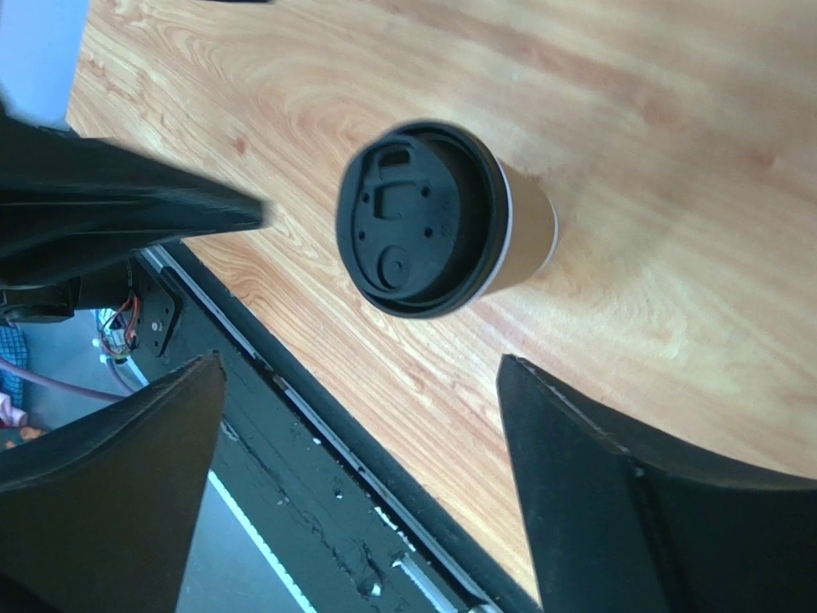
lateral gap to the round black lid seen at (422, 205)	right: 0.03 metres
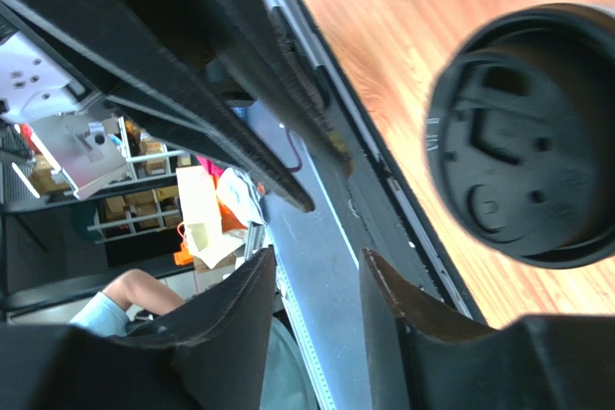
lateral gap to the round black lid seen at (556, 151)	right: 0.07 metres
